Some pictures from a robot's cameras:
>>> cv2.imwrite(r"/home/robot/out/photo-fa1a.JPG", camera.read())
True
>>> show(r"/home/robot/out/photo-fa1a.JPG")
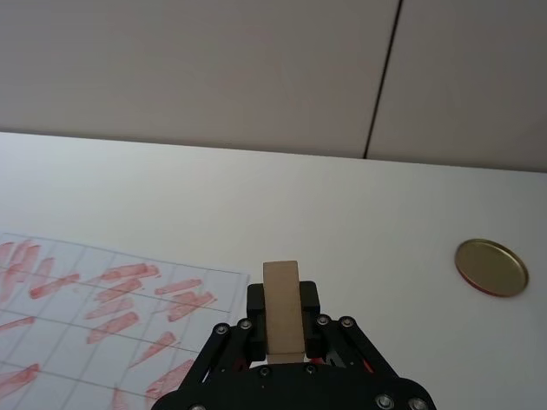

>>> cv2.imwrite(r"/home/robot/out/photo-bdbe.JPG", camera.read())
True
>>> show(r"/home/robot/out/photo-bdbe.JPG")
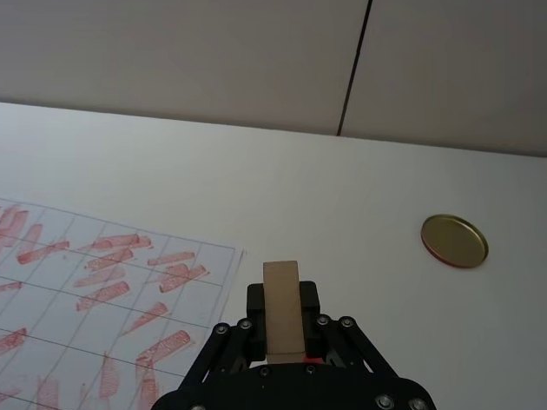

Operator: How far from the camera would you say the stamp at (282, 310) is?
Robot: 6.0 inches.
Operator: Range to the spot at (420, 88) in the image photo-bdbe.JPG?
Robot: 16.4 inches.
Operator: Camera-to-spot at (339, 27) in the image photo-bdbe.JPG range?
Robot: 14.9 inches.
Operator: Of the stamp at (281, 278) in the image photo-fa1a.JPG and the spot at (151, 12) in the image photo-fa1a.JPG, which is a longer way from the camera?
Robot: The spot at (151, 12) in the image photo-fa1a.JPG.
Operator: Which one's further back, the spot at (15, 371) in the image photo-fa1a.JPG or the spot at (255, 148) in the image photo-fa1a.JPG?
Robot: The spot at (255, 148) in the image photo-fa1a.JPG.
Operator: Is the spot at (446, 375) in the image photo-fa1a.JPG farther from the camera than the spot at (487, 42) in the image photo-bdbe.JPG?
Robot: No.
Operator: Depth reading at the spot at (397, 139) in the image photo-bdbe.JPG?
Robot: 18.2 inches.
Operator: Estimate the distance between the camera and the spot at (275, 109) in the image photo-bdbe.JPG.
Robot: 17.6 inches.
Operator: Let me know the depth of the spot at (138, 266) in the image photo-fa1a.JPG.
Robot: 13.4 inches.
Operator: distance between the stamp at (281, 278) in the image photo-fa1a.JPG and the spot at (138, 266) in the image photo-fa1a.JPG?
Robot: 9.0 inches.
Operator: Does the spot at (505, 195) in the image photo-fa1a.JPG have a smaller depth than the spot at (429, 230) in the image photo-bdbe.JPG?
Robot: No.
